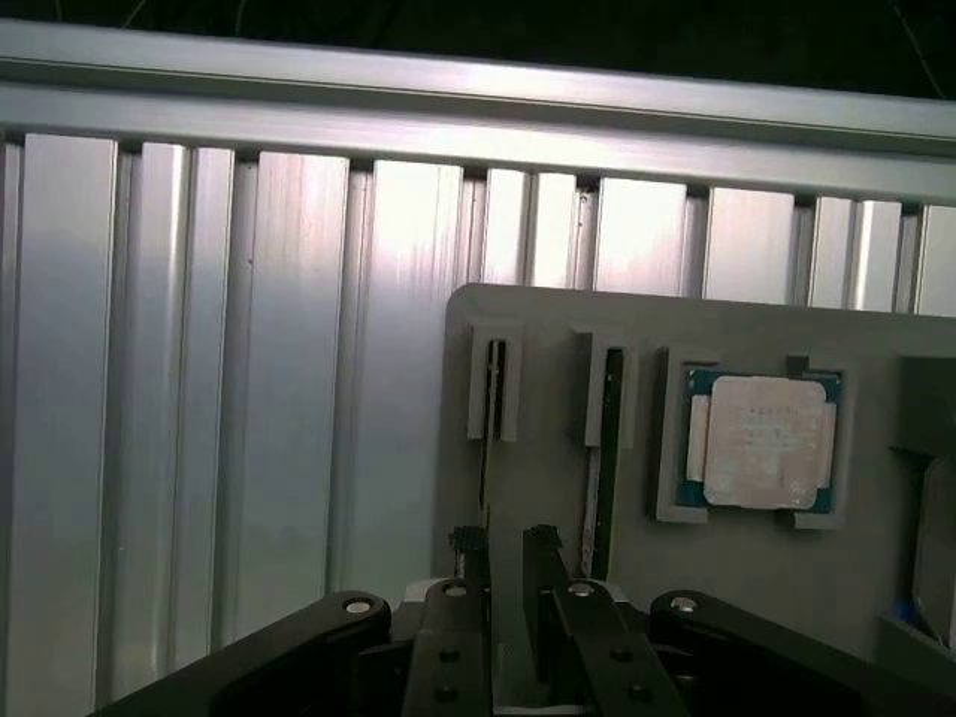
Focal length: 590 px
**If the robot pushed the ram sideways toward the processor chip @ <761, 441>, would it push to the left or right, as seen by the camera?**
Right

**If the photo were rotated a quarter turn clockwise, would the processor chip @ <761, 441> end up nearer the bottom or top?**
Bottom

